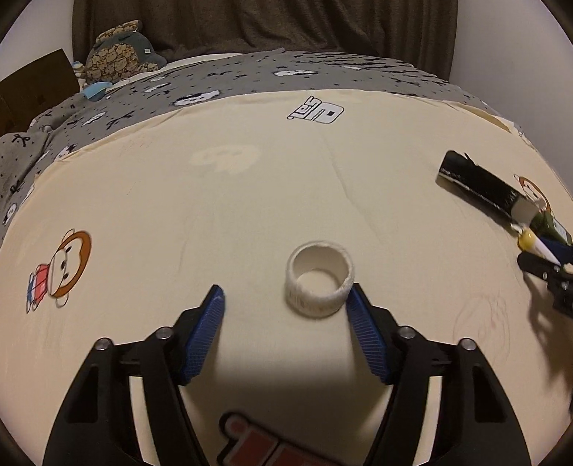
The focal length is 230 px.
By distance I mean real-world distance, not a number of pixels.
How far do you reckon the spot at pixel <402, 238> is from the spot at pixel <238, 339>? 4.8 inches or so.
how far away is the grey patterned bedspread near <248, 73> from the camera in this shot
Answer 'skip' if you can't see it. Around 17.3 inches.
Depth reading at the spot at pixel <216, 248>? I'd estimate 5.7 inches.
